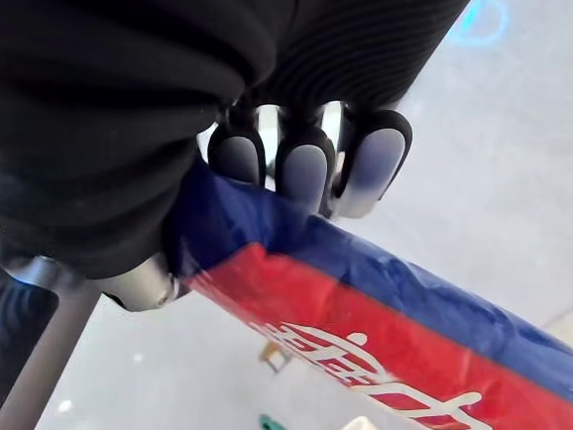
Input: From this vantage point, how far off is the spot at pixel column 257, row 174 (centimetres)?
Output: 9.7 centimetres
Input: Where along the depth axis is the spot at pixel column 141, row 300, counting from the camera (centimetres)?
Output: 8.7 centimetres
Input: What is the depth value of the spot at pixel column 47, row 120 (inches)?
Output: 1.6 inches
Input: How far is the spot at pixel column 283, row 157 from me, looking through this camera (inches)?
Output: 3.5 inches
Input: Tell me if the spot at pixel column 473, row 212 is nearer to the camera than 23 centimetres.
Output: no
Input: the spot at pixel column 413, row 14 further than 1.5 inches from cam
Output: yes
